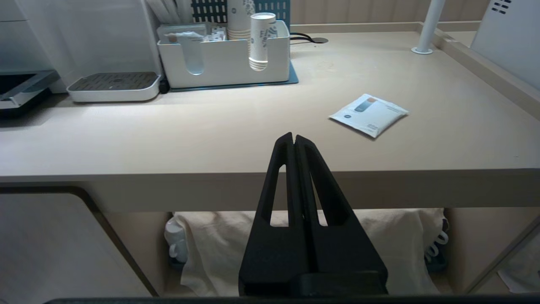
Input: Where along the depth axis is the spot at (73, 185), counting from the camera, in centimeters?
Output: It's about 44.3 centimeters away.
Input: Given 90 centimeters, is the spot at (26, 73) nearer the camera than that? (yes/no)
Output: Yes.
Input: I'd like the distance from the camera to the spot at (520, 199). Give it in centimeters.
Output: About 46.0 centimeters.
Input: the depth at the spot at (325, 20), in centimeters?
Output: 93.1 centimeters or so.
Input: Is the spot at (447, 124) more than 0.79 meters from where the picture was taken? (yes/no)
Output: No.
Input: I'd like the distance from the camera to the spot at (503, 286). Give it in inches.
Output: 30.1 inches or so.
